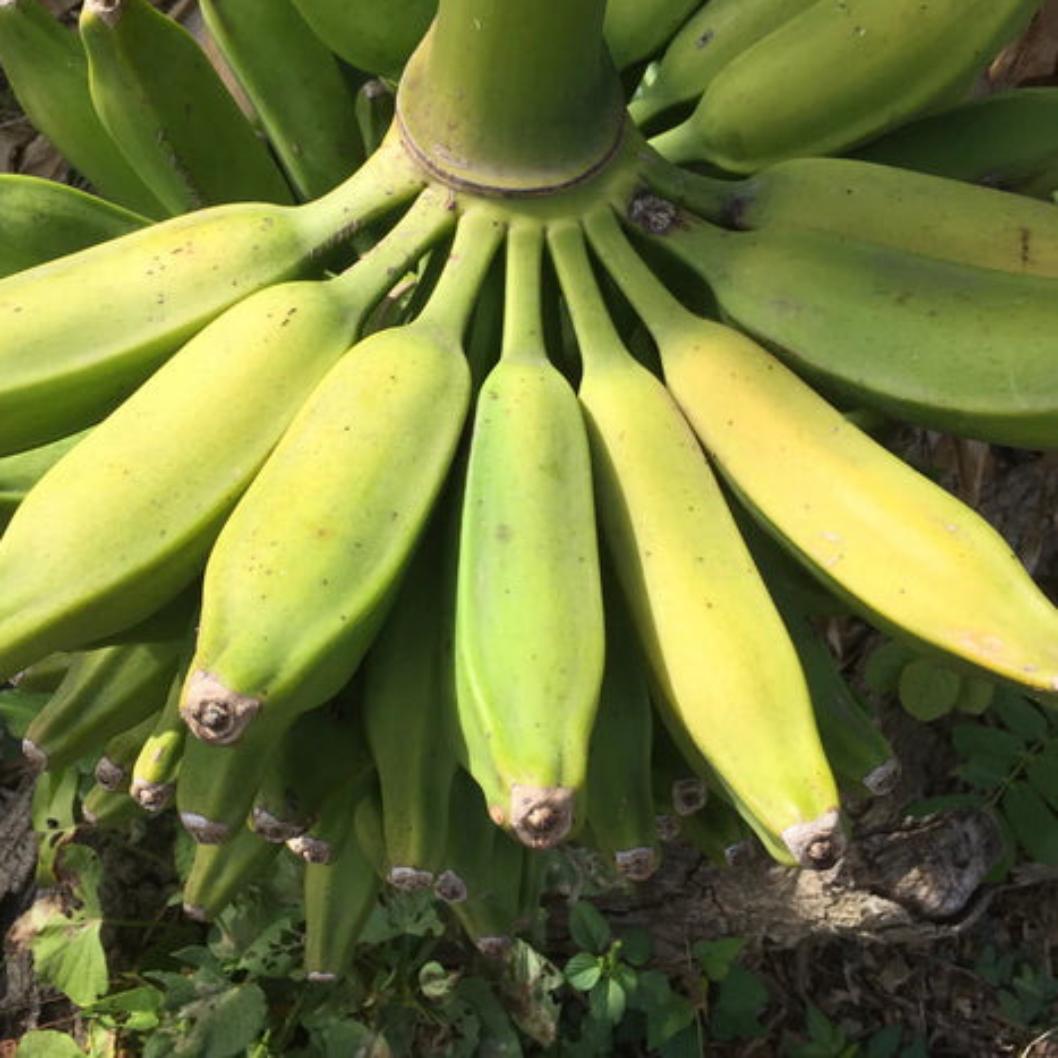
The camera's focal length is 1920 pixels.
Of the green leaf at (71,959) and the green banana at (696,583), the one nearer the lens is the green banana.
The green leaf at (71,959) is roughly 3.2 cm across.
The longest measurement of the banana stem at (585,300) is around 4.0 cm.
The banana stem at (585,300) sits 50.4 cm from the camera.
